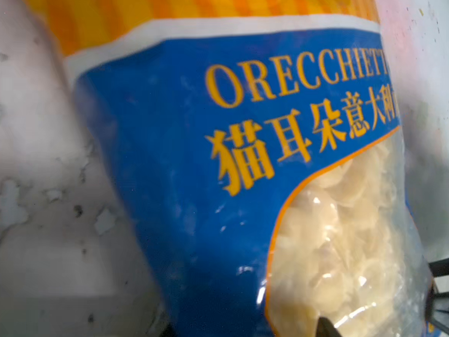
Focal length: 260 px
Q: Shift the hand to face the bag at x=208, y=169: how much over and up or down?
Options: left by 1 cm; down by 6 cm | left by 1 cm; up by 6 cm
A: left by 1 cm; up by 6 cm
Q: Along the viewing direction, how far away is the bag at x=208, y=169?
Options: 7 cm | 3 cm
A: 7 cm
